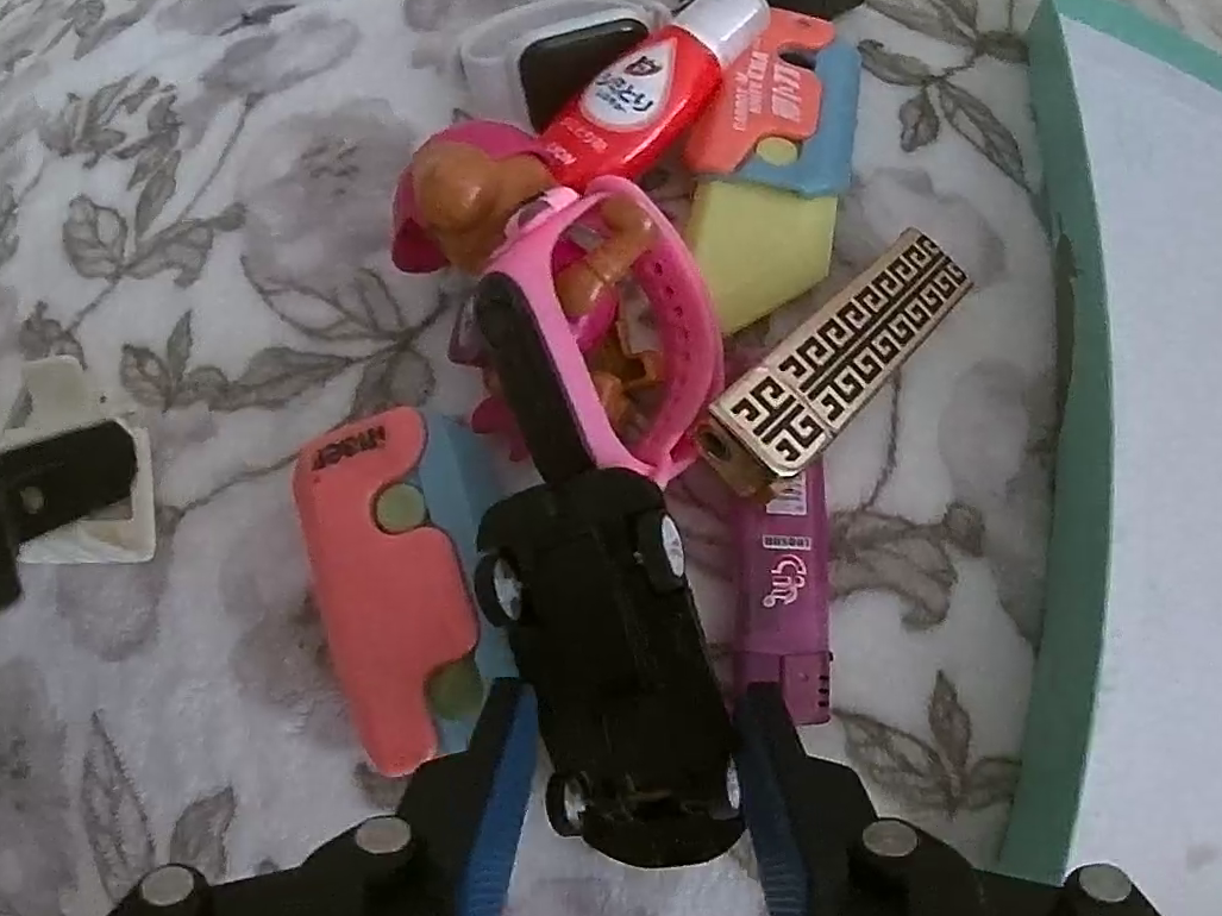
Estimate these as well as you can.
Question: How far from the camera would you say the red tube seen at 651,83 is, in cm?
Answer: about 15.4 centimetres

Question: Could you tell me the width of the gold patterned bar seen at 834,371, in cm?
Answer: about 2.0 centimetres

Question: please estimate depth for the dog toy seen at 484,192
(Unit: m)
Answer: about 0.132 metres

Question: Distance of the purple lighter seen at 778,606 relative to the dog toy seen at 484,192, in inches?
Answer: about 3.9 inches

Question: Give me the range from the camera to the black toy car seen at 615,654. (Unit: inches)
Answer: about 4.6 inches

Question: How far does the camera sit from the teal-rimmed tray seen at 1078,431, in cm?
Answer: about 13.8 centimetres

